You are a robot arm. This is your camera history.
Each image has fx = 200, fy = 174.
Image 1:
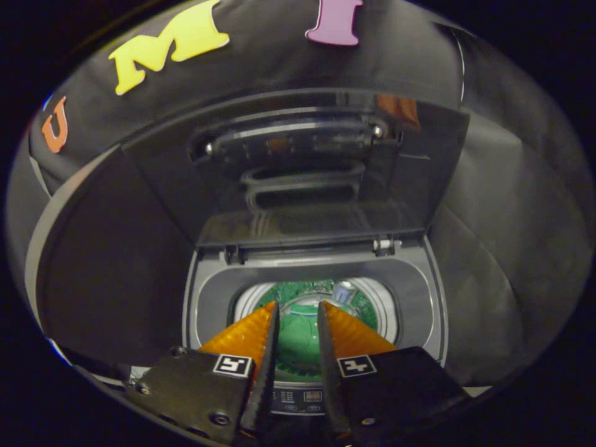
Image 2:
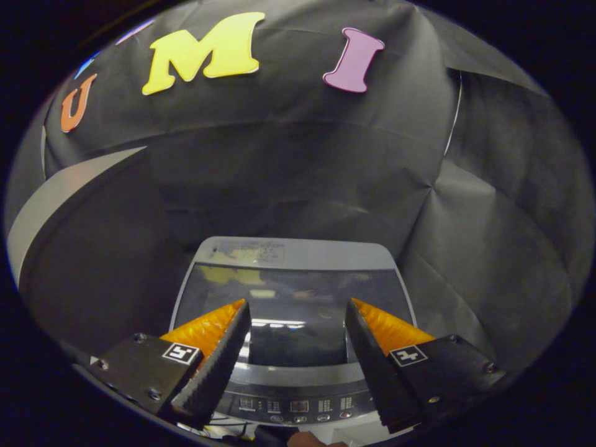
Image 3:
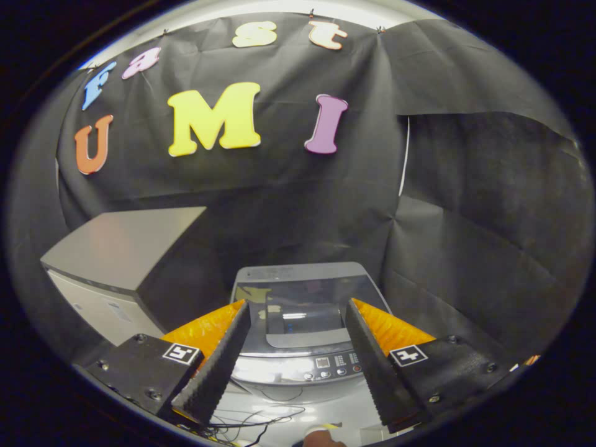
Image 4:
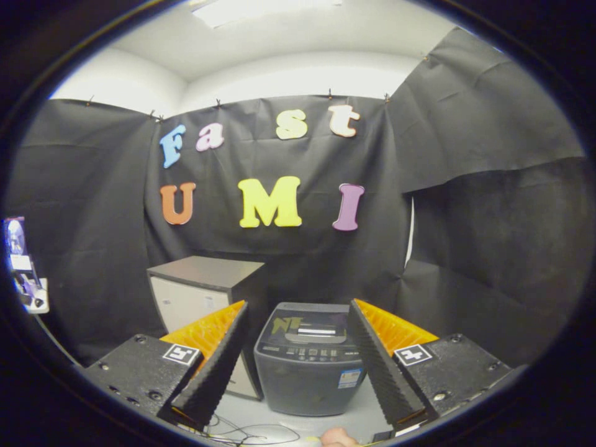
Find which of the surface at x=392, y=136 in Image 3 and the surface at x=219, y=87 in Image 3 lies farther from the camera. the surface at x=392, y=136 in Image 3
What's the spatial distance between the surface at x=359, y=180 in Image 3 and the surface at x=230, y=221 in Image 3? 0.585 m
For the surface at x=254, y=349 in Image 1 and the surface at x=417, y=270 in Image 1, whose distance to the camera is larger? the surface at x=417, y=270 in Image 1
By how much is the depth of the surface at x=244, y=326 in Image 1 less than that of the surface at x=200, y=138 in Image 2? 0.403 m
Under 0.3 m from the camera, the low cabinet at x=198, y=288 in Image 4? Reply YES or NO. NO
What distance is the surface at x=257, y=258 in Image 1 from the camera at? 0.268 m
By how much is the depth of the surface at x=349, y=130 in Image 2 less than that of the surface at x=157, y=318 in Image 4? 0.532 m
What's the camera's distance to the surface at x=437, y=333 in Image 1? 0.166 m
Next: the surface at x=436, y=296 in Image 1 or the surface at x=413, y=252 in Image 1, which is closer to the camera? the surface at x=436, y=296 in Image 1
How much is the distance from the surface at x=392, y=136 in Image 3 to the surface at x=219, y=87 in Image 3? 0.735 m
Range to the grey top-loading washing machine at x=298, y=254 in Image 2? 0.292 m
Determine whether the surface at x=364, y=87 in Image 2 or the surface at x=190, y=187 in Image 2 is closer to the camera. the surface at x=364, y=87 in Image 2
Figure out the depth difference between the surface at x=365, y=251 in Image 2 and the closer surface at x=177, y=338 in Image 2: 0.217 m
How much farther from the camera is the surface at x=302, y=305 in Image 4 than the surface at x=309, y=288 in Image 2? 0.498 m
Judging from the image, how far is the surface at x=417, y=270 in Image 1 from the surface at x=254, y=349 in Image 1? 0.216 m
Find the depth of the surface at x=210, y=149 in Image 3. 0.647 m
